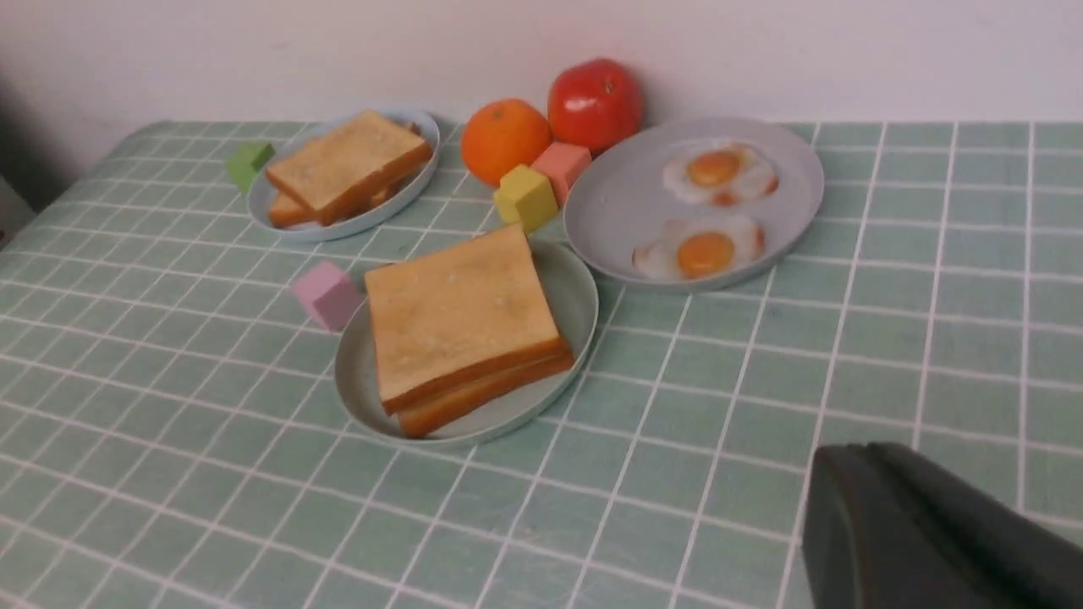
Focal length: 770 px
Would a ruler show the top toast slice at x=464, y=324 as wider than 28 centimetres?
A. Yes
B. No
B
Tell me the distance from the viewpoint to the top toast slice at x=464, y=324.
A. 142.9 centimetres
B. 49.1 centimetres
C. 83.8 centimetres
B
